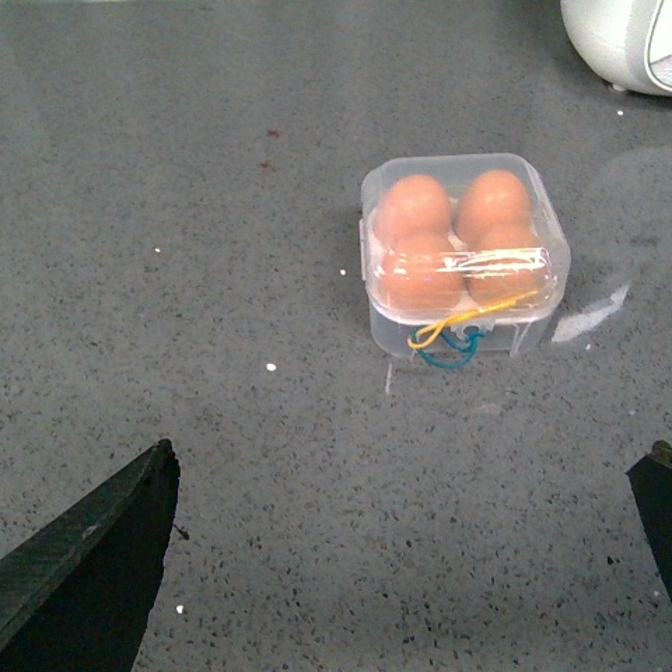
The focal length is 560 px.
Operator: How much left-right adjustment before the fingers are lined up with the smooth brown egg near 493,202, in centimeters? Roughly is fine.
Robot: right: 6 cm
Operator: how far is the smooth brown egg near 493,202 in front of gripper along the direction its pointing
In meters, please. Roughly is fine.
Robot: roughly 0.21 m
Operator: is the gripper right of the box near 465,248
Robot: no
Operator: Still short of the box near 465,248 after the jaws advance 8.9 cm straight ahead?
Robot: yes
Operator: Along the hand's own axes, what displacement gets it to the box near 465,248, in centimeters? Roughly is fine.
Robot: right: 5 cm / down: 3 cm / forward: 19 cm
